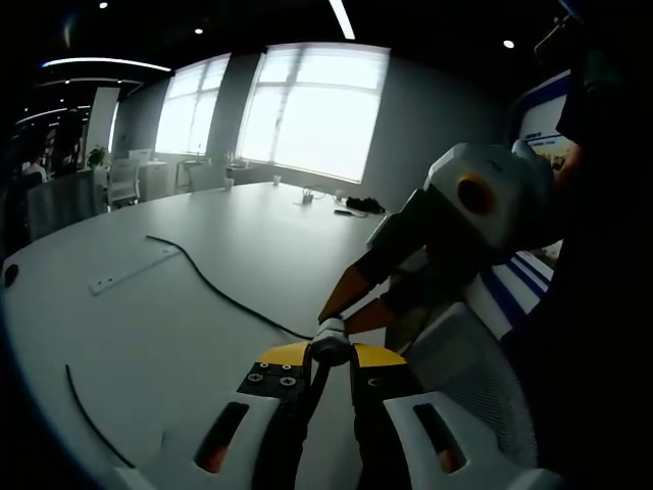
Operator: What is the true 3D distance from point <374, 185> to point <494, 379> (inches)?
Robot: Roughly 95.5 in
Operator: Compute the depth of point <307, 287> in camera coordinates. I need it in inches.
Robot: Roughly 20.8 in
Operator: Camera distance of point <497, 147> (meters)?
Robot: Roughly 0.098 m
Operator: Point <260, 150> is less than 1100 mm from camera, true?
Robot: No
